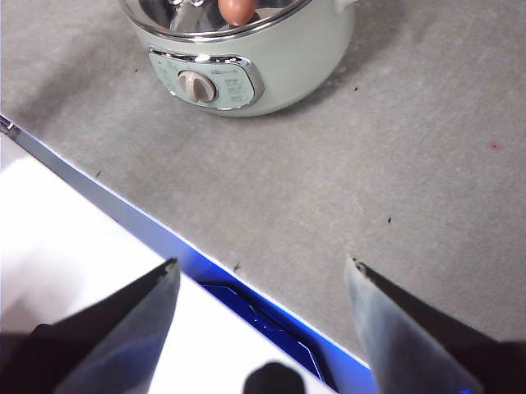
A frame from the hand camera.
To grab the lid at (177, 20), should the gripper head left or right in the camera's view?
left
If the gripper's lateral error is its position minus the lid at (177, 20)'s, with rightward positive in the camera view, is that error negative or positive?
positive
